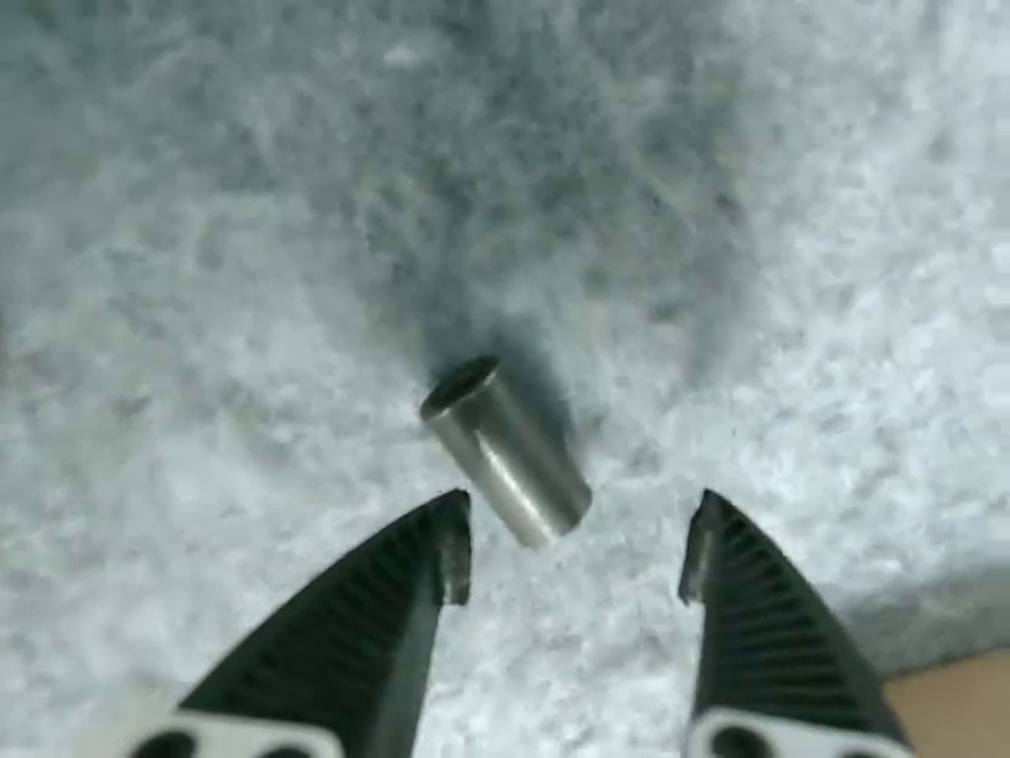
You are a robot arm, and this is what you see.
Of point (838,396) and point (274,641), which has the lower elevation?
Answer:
Point (838,396) is lower.
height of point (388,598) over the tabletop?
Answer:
Its height is 4.2 cm.
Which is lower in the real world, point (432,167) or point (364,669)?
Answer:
It's point (432,167).
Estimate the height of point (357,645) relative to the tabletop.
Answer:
Its height is 5.1 cm.
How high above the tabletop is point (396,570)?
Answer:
It's 3.7 cm up.
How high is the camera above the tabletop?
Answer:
It's 13.1 cm up.
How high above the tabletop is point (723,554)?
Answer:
Its height is 4.1 cm.
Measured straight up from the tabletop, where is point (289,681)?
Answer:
It's 5.8 cm up.
